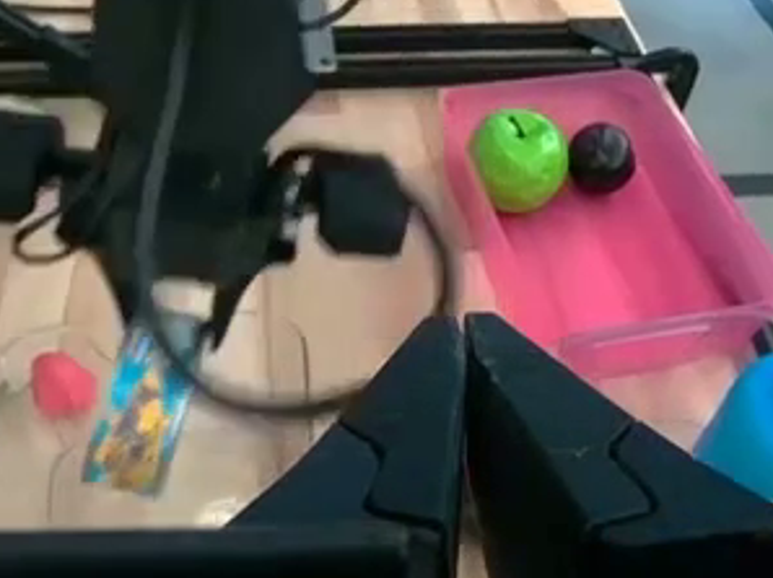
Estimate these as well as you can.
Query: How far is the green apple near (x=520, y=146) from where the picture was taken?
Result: About 64.4 cm.
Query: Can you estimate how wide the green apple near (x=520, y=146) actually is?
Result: About 7.3 cm.
